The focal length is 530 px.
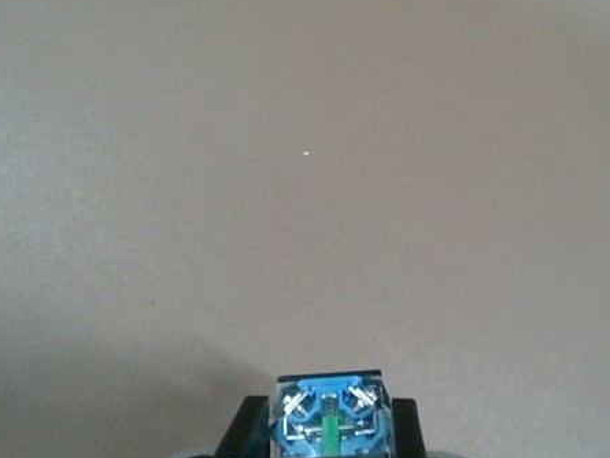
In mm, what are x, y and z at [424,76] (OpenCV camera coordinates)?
(71, -90, 310)

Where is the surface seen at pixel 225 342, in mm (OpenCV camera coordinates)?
(-37, 54, 256)

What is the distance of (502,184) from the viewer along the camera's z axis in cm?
29.4

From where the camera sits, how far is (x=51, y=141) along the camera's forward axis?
27.8cm

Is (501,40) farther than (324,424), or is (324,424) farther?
(501,40)

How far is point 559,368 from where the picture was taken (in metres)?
0.265

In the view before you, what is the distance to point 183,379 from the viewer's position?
249mm

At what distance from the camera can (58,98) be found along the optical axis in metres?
0.285

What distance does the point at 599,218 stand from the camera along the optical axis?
293 mm

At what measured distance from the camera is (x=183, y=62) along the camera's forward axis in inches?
11.74

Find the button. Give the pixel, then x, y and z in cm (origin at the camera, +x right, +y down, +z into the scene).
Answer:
(332, 431), at (0.8, 5.9, 15.3)

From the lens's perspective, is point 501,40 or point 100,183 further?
point 501,40

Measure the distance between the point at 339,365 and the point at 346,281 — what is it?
42mm

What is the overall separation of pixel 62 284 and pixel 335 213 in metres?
0.134

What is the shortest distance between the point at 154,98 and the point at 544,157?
221 millimetres

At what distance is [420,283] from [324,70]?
13.2 centimetres

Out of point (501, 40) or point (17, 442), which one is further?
point (501, 40)

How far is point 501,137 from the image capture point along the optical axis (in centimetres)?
30.3
